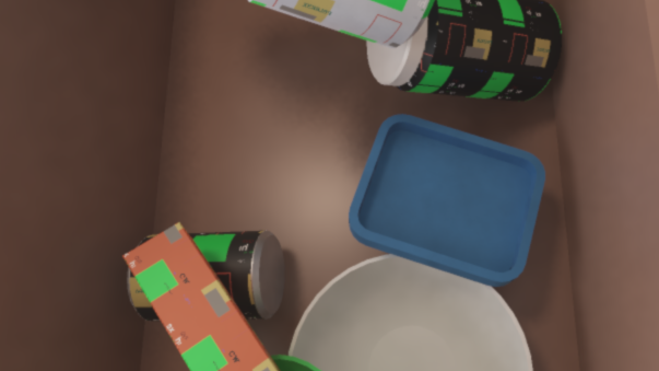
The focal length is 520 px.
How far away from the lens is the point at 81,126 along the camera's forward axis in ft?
1.419

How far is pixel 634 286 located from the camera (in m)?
0.276

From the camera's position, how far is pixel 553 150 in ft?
1.496

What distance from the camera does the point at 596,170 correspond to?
342 mm

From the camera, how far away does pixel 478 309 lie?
405 millimetres

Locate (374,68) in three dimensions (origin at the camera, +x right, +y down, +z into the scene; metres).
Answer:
(0.037, -0.095, 0.425)

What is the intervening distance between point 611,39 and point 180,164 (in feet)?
1.308

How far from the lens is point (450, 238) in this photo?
15.37 inches

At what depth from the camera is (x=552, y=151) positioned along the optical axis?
45.6 cm

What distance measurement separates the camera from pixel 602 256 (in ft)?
1.091

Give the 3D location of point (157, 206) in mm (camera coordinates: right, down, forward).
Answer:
(-166, 21, 527)

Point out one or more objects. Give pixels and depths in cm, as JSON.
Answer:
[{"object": "bowl", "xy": [421, 366], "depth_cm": 42.7}, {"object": "jar", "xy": [475, 46], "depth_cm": 38.3}, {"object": "box", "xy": [232, 364], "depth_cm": 33.3}, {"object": "tray", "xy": [448, 200], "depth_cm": 40.2}]

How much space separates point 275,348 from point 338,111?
23.0cm

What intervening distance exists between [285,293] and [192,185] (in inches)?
5.68
